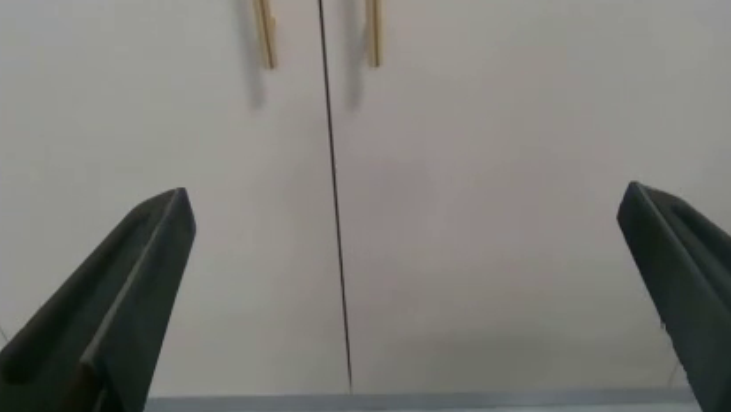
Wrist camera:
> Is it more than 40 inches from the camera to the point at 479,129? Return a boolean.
False
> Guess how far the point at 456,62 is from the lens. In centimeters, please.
About 46.1 centimeters
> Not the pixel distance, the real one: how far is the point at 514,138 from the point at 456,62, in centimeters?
About 9.0 centimeters
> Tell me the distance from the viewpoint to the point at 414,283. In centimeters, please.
About 60.6 centimeters
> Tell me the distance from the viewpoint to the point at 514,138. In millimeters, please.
About 503 millimeters
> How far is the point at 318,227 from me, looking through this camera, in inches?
About 22.0 inches
